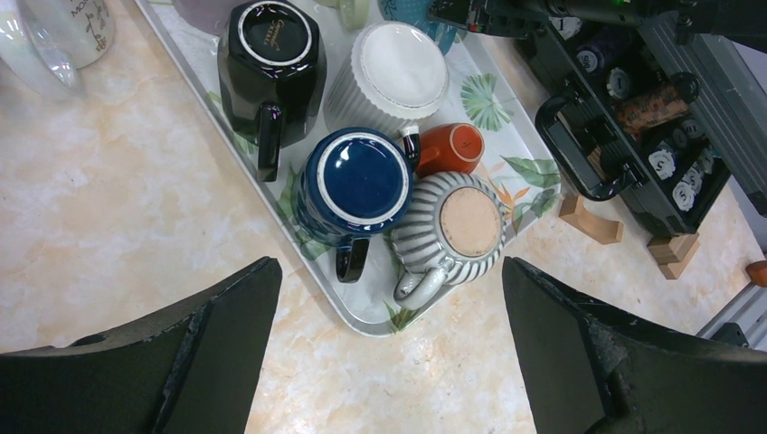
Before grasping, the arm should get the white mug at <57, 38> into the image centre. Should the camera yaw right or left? left
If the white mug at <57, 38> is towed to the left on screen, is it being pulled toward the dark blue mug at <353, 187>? no
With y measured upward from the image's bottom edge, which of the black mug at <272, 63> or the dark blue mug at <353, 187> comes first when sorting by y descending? the black mug
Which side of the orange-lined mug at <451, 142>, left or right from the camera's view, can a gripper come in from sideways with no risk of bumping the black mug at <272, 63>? right
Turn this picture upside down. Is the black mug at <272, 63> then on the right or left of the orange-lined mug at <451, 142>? right
